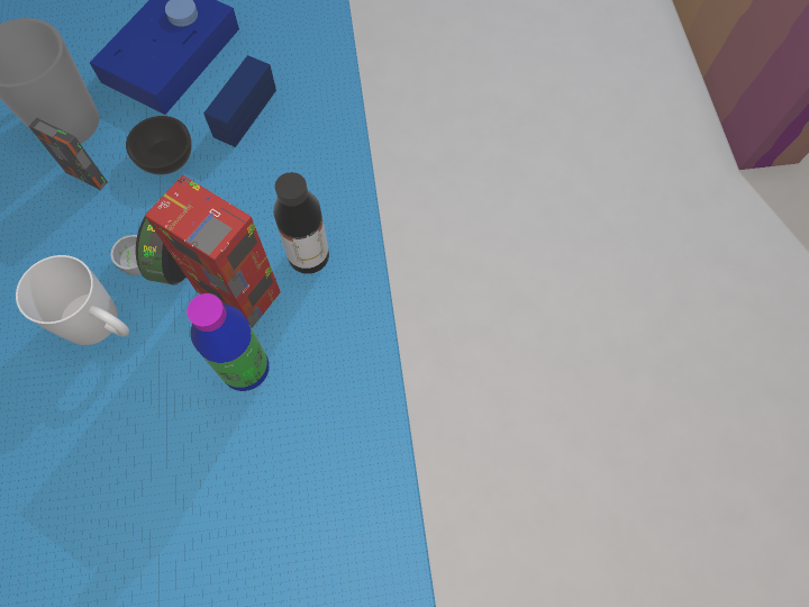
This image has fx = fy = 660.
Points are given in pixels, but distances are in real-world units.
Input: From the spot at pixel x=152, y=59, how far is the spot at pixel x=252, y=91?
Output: 14.1 centimetres.
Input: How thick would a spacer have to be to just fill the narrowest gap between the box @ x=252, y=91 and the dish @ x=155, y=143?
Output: 2.4 centimetres.
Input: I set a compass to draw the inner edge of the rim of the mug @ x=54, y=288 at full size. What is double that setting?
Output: 7.0 centimetres.
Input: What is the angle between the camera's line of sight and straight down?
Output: 23 degrees.
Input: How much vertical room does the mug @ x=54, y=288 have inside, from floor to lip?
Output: 7.9 centimetres.
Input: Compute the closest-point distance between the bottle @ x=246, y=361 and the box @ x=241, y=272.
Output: 1.9 centimetres.
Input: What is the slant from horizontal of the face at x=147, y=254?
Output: 44 degrees.
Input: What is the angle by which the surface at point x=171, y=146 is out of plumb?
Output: 88 degrees.
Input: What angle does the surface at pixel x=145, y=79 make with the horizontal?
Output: 0 degrees.
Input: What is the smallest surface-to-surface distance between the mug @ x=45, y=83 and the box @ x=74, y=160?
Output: 1.9 centimetres.
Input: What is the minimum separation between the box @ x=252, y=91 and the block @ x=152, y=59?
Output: 6.8 centimetres.
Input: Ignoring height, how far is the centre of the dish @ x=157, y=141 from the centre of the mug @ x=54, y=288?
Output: 22.0 centimetres.
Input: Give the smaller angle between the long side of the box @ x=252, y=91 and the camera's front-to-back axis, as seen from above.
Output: 24 degrees.
